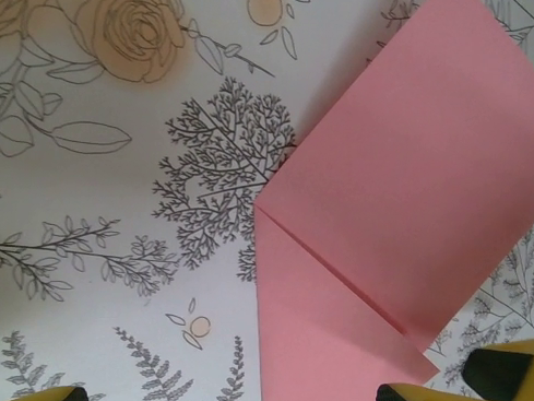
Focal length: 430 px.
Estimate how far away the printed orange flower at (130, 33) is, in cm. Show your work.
True size: about 2.7 cm
Endpoints: (81, 33), (181, 33)
Size in pixels = 181 - 81 = 100 px
Distance = focal length * true size / size in pixels = 430 * 2.7 / 100 = 11.6 cm
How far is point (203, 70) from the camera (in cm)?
12.4
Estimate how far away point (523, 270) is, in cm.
23.9
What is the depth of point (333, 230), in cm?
15.2
